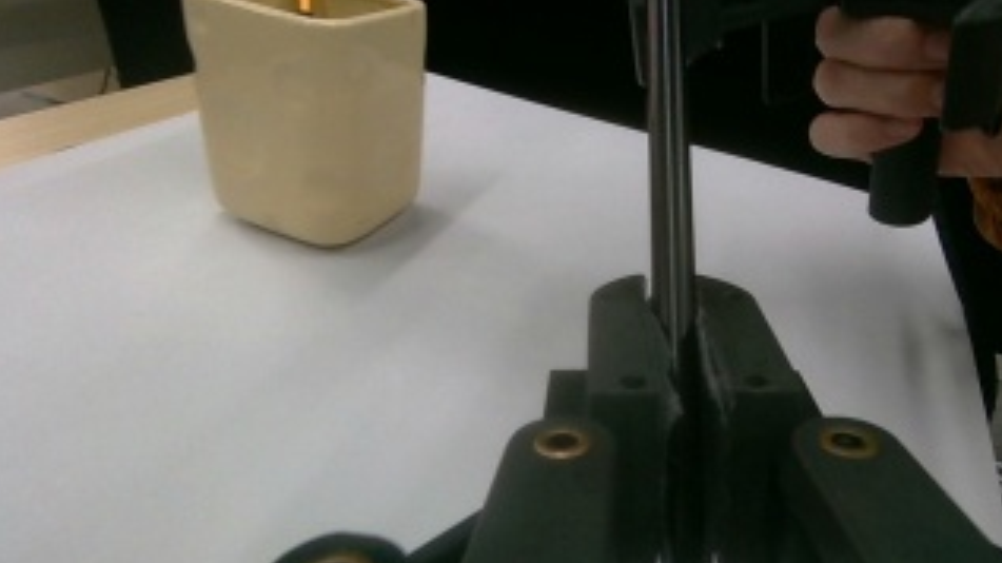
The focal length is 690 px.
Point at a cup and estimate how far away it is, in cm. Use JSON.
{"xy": [308, 77], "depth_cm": 28.2}
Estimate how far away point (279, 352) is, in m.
0.268
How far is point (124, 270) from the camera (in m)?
0.294
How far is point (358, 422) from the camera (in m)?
0.245
